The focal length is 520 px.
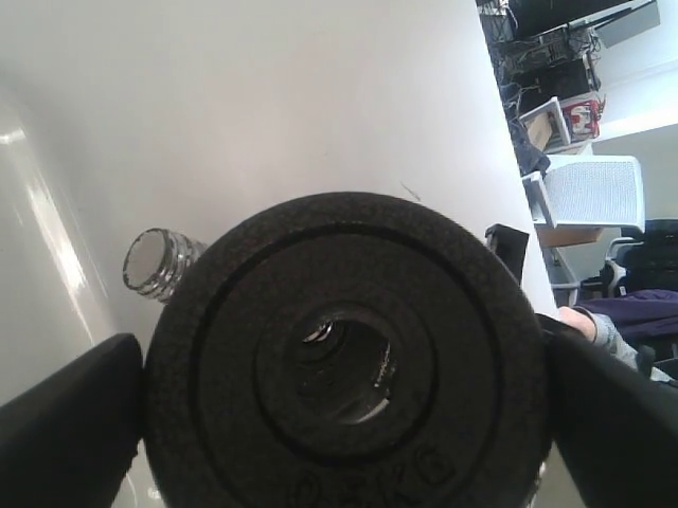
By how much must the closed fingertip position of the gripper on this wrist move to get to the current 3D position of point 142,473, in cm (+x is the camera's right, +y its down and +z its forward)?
(-8.1, 6.7, 9.4)

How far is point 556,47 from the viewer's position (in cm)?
327.4

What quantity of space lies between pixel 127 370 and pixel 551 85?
3.720m

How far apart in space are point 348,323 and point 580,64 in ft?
12.042

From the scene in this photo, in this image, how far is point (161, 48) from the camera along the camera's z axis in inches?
10.41

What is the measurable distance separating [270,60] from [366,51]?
0.124m

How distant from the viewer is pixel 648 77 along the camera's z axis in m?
3.315

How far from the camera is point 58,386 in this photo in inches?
3.59

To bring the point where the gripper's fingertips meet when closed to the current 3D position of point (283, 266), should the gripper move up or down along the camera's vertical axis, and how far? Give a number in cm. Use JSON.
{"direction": "up", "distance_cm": 2.4}

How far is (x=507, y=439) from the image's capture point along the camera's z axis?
0.341ft

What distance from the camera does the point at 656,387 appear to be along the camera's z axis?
0.090 metres

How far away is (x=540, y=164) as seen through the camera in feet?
6.289

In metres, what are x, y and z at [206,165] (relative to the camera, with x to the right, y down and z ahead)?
(-0.069, -0.034, 0.273)

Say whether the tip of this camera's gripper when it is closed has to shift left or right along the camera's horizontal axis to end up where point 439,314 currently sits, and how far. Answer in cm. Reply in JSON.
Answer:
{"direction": "right", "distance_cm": 2.0}

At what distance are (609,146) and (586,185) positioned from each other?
1.634m

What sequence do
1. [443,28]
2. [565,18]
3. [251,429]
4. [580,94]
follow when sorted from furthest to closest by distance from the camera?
[580,94] > [565,18] > [443,28] > [251,429]

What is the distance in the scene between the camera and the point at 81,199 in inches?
8.48

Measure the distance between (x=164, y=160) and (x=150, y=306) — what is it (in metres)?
0.070

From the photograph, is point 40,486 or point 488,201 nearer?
point 40,486

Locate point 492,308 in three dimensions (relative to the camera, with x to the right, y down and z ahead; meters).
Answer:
(0.033, 0.017, 0.111)

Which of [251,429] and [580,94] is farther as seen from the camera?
[580,94]

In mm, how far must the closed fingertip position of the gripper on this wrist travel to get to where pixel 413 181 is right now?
349

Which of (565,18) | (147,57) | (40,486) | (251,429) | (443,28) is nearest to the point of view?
(40,486)

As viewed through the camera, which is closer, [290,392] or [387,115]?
[290,392]

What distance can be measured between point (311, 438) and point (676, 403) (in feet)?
0.211

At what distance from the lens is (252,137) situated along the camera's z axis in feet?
0.998

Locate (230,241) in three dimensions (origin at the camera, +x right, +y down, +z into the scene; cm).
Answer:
(-2.4, 0.3, 11.7)
